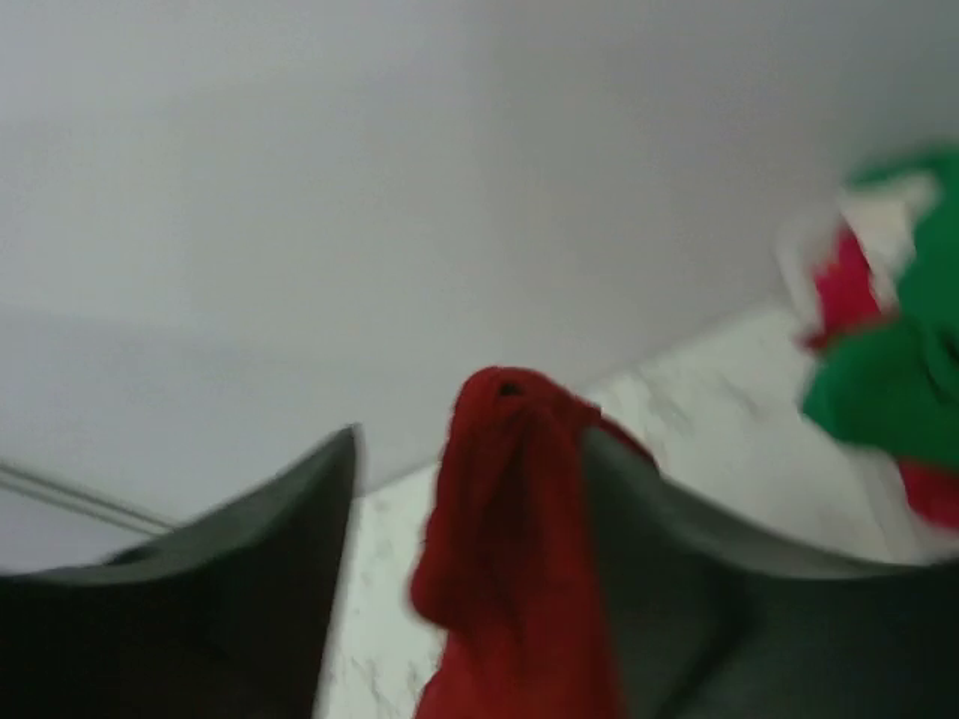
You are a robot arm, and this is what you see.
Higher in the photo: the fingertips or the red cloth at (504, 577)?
The fingertips.
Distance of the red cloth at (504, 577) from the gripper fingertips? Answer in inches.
1.7 inches.
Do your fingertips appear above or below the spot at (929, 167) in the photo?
Below.
